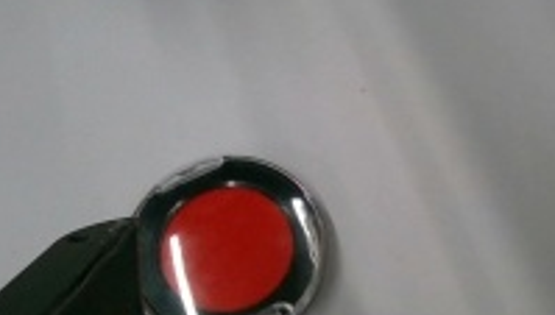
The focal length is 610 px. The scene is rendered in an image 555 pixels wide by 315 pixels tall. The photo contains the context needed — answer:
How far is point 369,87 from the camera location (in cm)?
21.4

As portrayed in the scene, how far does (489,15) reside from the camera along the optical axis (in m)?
0.22

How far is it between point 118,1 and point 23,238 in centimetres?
10.1

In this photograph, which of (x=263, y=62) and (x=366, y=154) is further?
(x=263, y=62)

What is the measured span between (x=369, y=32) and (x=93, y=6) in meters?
0.11

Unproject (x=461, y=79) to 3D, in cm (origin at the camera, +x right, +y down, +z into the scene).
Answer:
(6.4, -2.7, 21.1)

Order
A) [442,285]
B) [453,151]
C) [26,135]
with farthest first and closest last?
[26,135], [453,151], [442,285]

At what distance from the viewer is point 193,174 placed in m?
0.19

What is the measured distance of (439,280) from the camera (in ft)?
0.58

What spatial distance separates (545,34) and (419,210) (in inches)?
3.30

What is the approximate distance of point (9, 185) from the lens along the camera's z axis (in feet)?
0.69

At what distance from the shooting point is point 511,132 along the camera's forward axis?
198 millimetres

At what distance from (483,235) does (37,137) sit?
0.16 metres

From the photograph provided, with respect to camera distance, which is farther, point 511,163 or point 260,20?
point 260,20

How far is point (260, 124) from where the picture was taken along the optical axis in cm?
21.2

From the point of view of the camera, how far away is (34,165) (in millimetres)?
214

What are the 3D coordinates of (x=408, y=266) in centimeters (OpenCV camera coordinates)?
(4.0, 3.3, 18.0)

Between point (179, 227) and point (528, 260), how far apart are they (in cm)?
10.5

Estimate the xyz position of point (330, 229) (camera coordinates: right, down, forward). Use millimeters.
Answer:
(17, 23, 190)

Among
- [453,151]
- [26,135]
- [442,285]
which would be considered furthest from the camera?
[26,135]

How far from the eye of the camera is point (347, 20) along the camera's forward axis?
0.754 ft

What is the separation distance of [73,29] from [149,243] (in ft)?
0.34

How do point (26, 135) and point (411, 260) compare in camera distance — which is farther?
point (26, 135)
